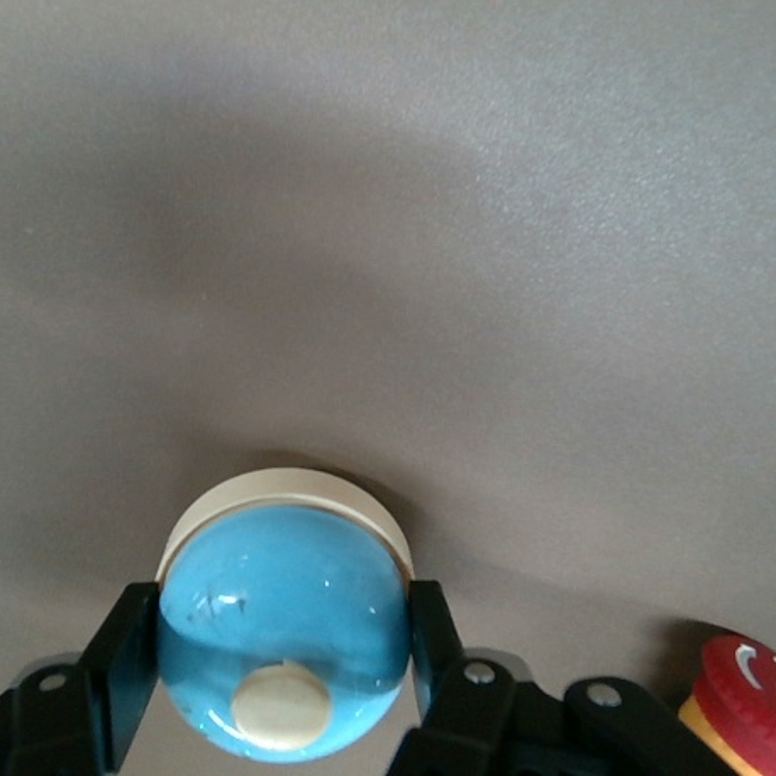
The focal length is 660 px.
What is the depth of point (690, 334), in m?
0.149
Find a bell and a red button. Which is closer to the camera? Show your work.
Bell: at (283, 615), depth ≈ 12.7 cm
Red button: at (768, 707), depth ≈ 14.8 cm
Comparison: 12.7 < 14.8
Answer: bell
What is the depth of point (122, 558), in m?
0.175
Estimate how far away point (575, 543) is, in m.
0.166
